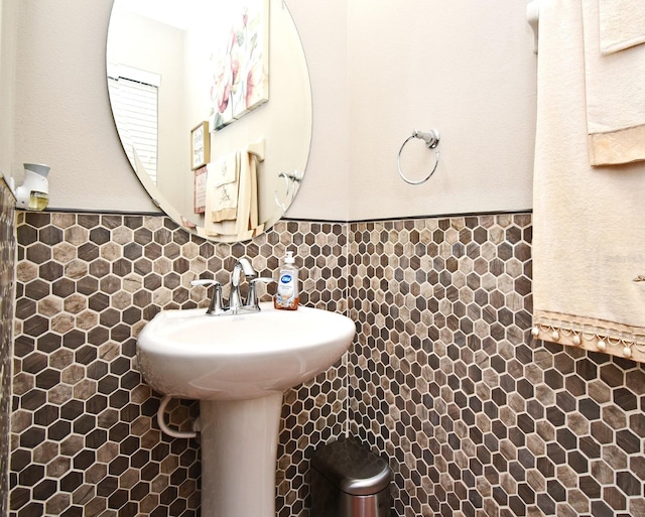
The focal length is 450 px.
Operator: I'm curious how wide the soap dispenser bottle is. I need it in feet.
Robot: about 0.2ft
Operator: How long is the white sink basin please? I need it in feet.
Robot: about 1.5ft
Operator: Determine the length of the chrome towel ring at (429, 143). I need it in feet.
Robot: about 0.6ft
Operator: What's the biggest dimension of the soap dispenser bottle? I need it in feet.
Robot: about 0.6ft
